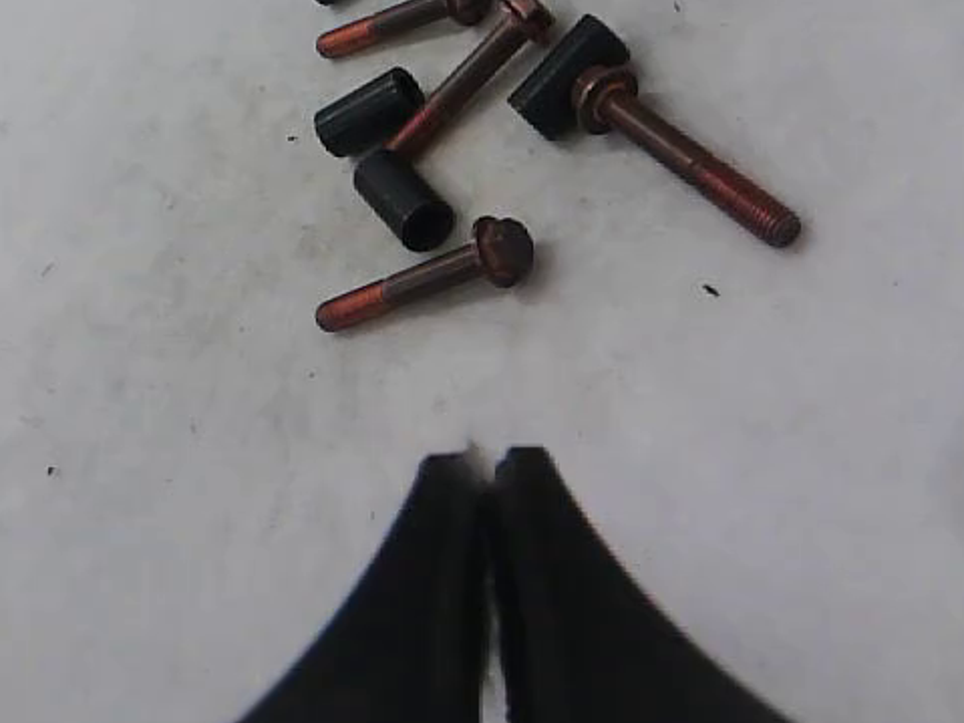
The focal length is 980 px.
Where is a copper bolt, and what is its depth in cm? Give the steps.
Location: (524, 23)
Edges: (413, 158), (538, 0)
Span in the image = sqrt((538 - 413)^2 + (158 - 0)^2) = 201 px
Physical span ≈ 6.3 cm
Depth = focal length * physical span / span in the image = 980 * 6.3 / 201 = 30.7 cm
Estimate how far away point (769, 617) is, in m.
0.201
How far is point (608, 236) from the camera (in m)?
0.262
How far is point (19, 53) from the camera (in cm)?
50.2
